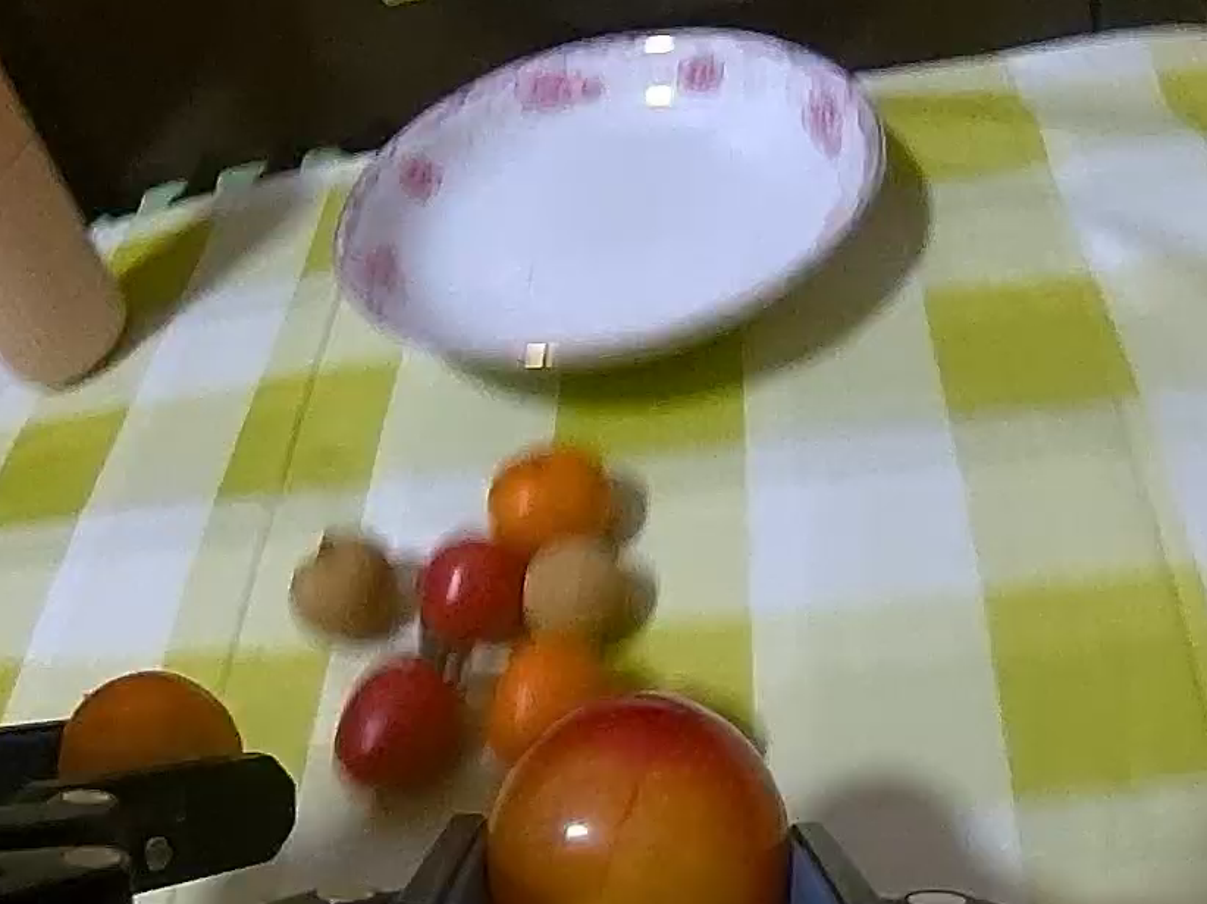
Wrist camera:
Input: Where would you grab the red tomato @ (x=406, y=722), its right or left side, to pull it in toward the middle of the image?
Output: right
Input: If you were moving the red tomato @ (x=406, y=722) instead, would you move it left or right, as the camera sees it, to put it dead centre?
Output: right
